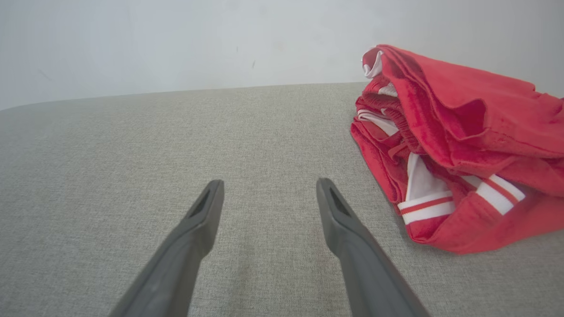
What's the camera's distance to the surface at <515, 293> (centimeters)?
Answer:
12.8
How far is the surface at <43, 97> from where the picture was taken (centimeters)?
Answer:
60.3
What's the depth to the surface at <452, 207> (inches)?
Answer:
6.0
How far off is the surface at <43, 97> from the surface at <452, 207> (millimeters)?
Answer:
918
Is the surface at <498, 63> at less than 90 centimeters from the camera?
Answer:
yes
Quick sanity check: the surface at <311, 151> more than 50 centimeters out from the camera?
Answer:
no
